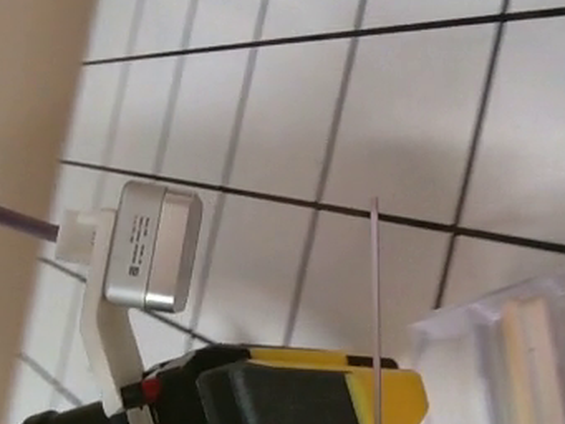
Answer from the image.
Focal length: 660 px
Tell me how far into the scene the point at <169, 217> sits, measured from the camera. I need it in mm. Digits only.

225

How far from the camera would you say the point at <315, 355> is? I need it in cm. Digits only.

26.1

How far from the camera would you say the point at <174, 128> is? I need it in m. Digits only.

0.523

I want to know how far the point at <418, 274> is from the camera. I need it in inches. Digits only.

12.1

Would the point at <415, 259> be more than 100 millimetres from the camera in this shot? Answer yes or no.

yes

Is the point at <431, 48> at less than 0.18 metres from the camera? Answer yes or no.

no

